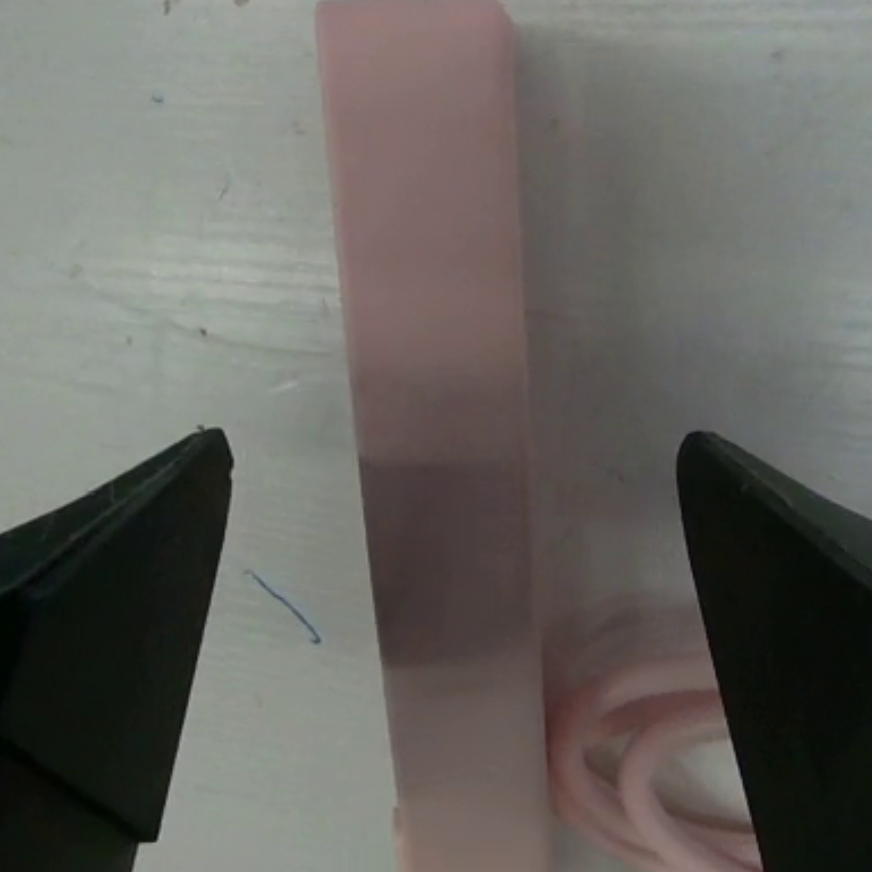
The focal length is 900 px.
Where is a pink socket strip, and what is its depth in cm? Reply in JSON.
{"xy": [414, 71], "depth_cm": 13.0}
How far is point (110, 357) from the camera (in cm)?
19.8
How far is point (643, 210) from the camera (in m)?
0.16
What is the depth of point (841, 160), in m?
0.15
